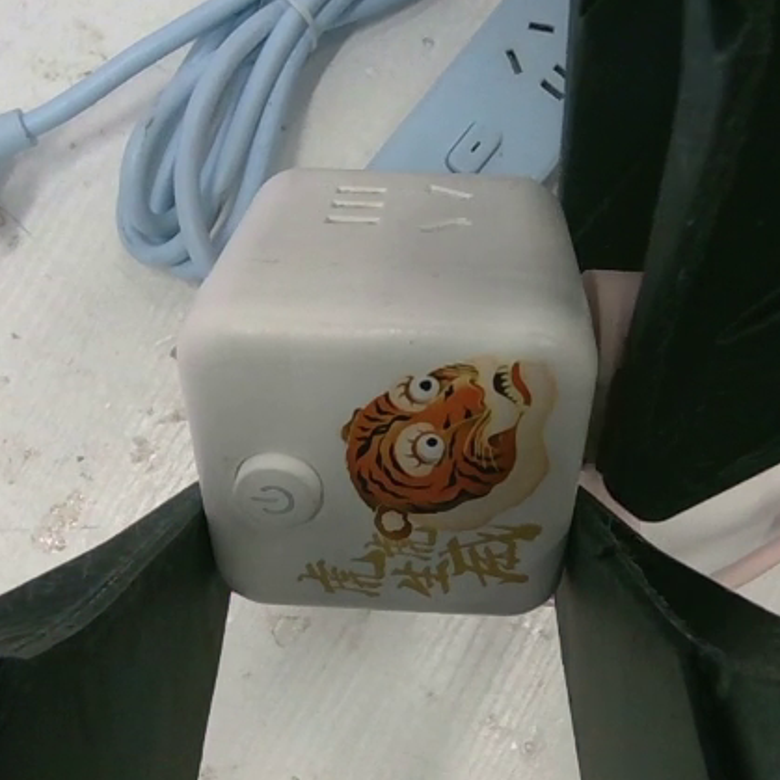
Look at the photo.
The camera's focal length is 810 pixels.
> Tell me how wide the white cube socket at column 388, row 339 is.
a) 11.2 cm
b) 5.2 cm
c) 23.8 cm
b) 5.2 cm
